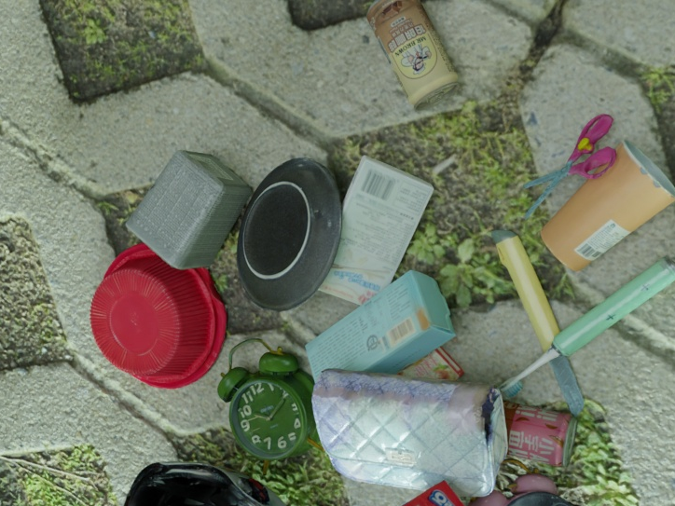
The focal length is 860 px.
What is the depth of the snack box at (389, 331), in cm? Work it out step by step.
Edge pixels: (314, 378), (440, 290)
Actual size across the view ≈ 17.2 cm
Size in pixels = √((440 - 314)² + (378 - 290)²) = 154 px
Depth = focal length × actual size / size in pixels = 860 × 17.2 / 154 = 96.1 cm
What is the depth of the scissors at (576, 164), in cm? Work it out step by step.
Edge pixels: (525, 213), (611, 128)
Actual size across the view ≈ 12.0 cm
Size in pixels = √((611 - 525)² + (213 - 128)²) = 121 px
Depth = focal length × actual size / size in pixels = 860 × 12.0 / 121 = 85.3 cm
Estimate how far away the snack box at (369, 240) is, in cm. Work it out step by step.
Edge pixels: (400, 170), (342, 299)
Actual size across the view ≈ 15.8 cm
Size in pixels = √((400 - 342)² + (299 - 170)²) = 141 px
Depth = focal length × actual size / size in pixels = 860 × 15.8 / 141 = 96.4 cm
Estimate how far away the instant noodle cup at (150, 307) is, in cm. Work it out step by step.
Edge pixels: (94, 292), (223, 345)
Actual size across the view ≈ 17.5 cm
Size in pixels = √((223 - 94)² + (345 - 292)²) = 139 px
Depth = focal length × actual size / size in pixels = 860 × 17.5 / 139 = 108.3 cm
